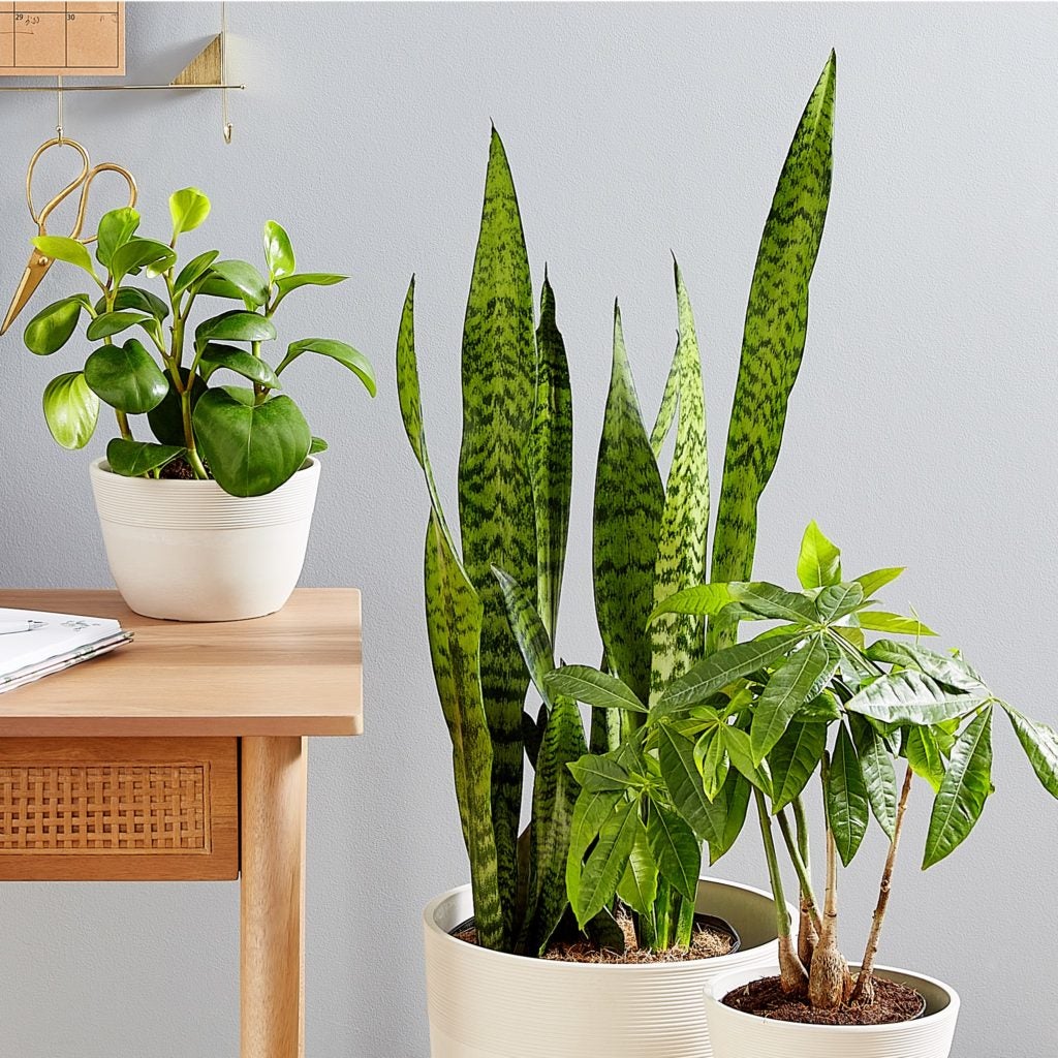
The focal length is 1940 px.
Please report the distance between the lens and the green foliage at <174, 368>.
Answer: About 141 cm
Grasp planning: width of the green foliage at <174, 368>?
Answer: About 25 cm
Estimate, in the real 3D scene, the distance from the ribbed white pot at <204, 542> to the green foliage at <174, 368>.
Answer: About 13 cm
